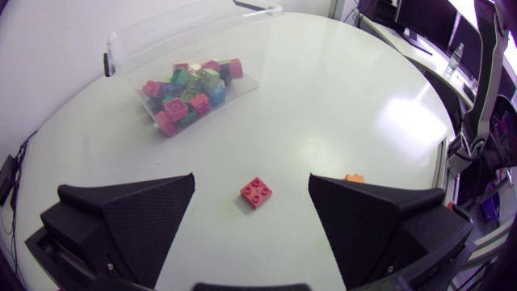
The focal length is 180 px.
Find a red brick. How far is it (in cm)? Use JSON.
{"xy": [256, 192], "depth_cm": 23.6}
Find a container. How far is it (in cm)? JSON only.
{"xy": [122, 40], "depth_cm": 25.1}
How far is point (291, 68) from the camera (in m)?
0.444
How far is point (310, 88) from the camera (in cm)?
39.6
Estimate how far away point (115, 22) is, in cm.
38.1
